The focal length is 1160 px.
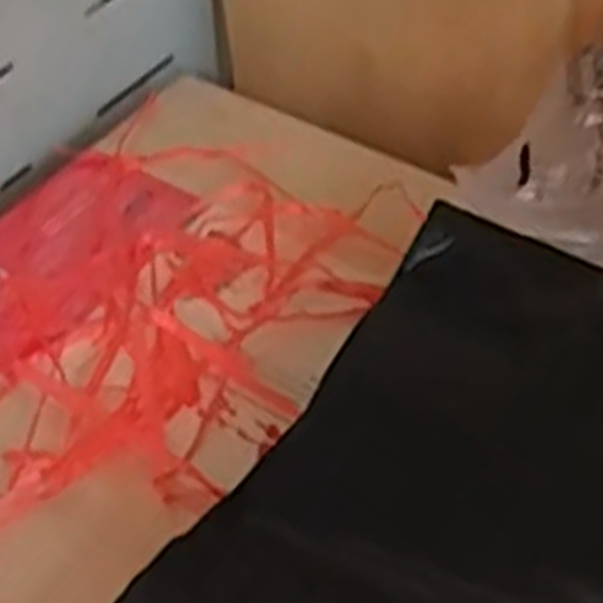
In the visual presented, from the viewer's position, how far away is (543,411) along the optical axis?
1.616ft

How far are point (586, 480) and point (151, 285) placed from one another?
0.923 feet

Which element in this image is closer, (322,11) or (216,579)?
(216,579)

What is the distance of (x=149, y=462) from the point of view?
0.560 m

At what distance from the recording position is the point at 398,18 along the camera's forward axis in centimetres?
75.4

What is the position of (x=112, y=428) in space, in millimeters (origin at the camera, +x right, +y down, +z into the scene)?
(-94, 63, 568)

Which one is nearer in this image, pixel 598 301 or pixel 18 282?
pixel 598 301

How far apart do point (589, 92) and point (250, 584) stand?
32.8 cm

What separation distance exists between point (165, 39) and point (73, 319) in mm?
296

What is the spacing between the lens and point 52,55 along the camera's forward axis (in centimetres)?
76.3

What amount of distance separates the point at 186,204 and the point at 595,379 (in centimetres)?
29.6

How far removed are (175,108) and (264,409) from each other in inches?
10.88

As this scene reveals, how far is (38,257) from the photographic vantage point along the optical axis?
68.2 centimetres

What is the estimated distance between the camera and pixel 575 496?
472 mm

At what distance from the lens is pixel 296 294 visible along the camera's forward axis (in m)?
0.649

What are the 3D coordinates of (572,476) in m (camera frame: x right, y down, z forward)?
(0.108, 0.071, 0.476)

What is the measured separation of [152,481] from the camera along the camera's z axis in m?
0.555

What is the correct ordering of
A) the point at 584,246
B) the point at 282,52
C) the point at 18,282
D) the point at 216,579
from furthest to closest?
the point at 282,52 > the point at 18,282 > the point at 584,246 > the point at 216,579

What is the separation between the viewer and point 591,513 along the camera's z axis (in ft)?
1.537

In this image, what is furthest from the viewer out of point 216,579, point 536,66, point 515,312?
point 536,66

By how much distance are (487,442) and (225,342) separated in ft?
0.605

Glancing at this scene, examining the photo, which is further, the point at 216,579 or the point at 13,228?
the point at 13,228

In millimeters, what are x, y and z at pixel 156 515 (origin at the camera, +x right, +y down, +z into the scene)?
(-70, 104, 552)
